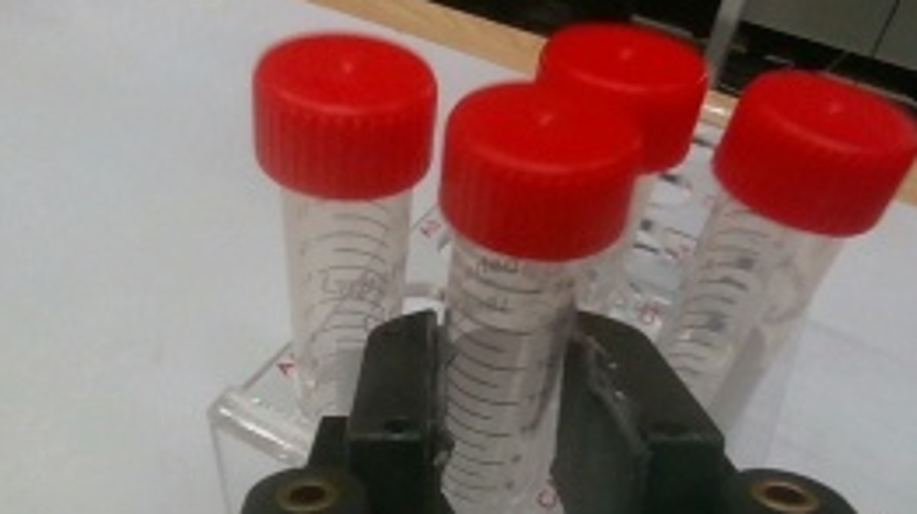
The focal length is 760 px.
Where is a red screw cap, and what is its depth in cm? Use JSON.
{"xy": [544, 152], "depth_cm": 6.1}
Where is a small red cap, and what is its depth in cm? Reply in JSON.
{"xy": [341, 85], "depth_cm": 8.1}
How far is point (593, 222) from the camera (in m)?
0.06
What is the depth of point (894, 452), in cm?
21.8
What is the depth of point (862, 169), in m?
0.08
